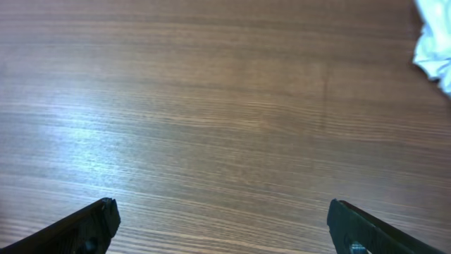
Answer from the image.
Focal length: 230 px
For alignment with the white cloth located at (x=433, y=50), is a left correction of the hand required? Return JSON. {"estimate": false}
Still short of the white cloth located at (x=433, y=50) after the jaws advance 6 inches straight ahead? Return JSON. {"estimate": true}
